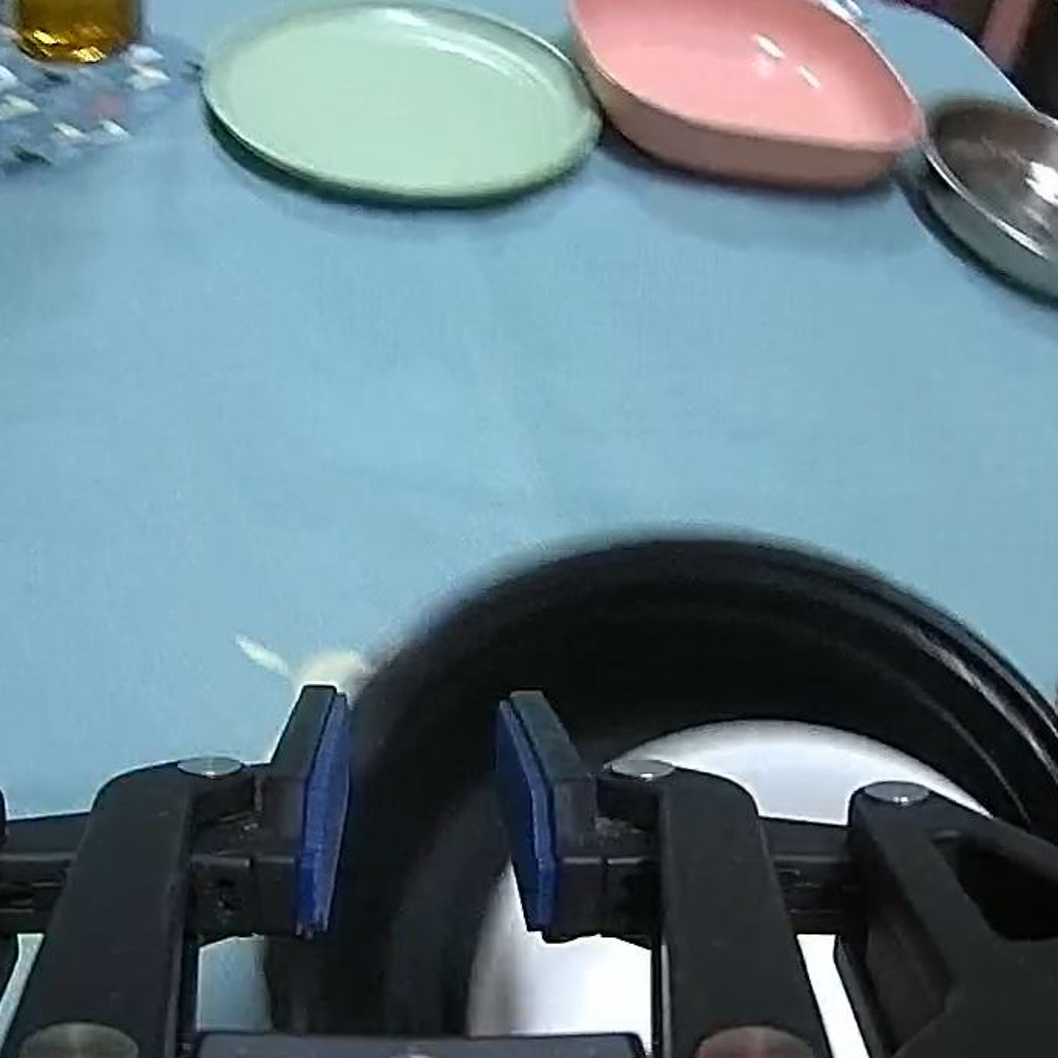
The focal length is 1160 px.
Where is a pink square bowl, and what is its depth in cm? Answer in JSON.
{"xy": [734, 79], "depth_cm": 47.1}
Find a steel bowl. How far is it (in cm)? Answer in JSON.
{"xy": [1043, 204], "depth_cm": 44.0}
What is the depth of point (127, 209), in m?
0.370
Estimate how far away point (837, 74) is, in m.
0.464
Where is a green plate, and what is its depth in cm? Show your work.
Location: (356, 99)
Edge pixels: (204, 91), (598, 115)
Apparent span = √((598 - 204)² + (115 - 91)²) = 395 px
True span ≈ 14.6 cm
Depth = focal length × true span / apparent span = 1160 × 14.6 / 395 = 42.9 cm
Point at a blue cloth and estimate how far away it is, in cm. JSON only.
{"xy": [150, 406], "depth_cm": 31.3}
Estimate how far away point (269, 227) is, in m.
0.371
